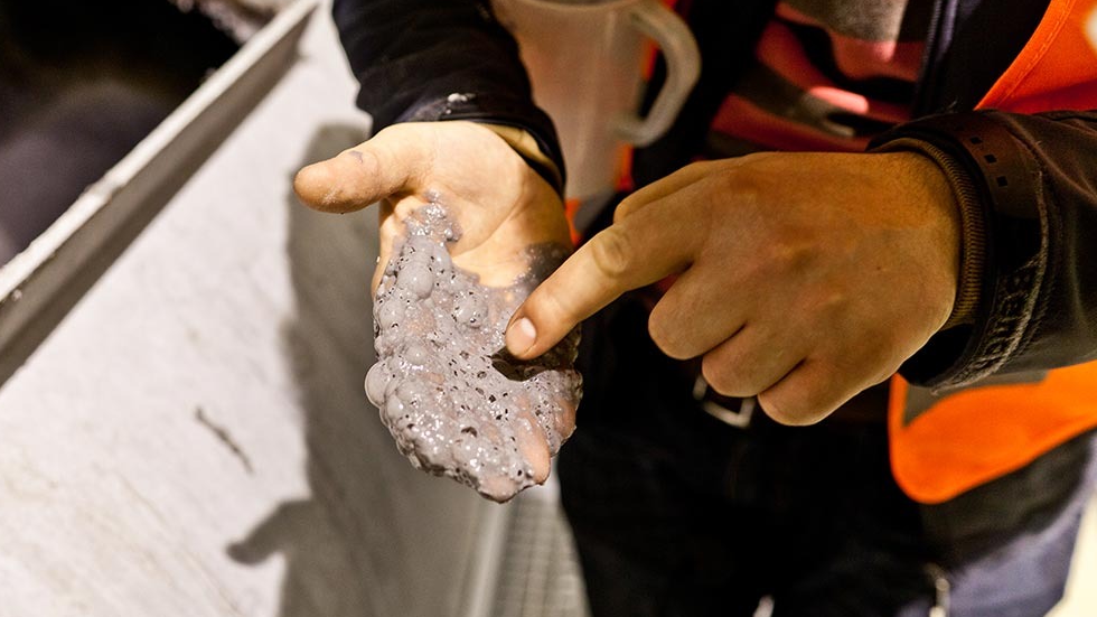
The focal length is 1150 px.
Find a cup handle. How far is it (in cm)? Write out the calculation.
Position in the image: (674, 78)
Opposite edges: (652, 141), (672, 10)
Size in the image = sqrt((672 - 652)^2 + (141 - 10)^2) = 133 px
Real size ≈ 6.9 cm
Depth = focal length * real size / size in the image = 1150 * 6.9 / 133 = 59.7 cm
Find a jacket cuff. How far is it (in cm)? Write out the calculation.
Position in the image: (996, 241)
Opposite edges: (981, 112), (985, 375)
Size in the image = sqrt((985 - 981)^2 + (375 - 112)^2) = 263 px
Real size ≈ 10.6 cm
Depth = focal length * real size / size in the image = 1150 * 10.6 / 263 = 46.3 cm
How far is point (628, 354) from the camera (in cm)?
73.1
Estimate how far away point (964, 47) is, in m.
0.525
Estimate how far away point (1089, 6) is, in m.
0.488
